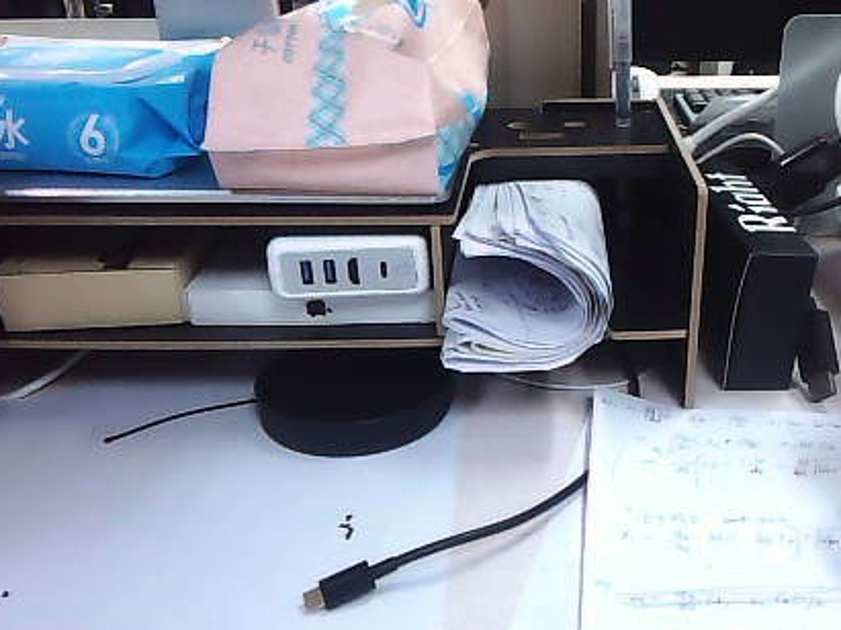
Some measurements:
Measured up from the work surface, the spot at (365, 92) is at 16.1cm.
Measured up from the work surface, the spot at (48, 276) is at 7.0cm.
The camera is 25.9cm above the work surface.
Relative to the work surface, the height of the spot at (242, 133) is 14.7cm.
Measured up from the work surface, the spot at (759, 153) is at 7.1cm.
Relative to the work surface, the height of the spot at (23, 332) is 4.0cm.
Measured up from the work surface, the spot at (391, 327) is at 3.9cm.
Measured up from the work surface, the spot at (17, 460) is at 0.0cm.
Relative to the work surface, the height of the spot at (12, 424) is 0.0cm.
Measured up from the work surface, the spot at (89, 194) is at 11.5cm.
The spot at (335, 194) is 11.6cm above the work surface.
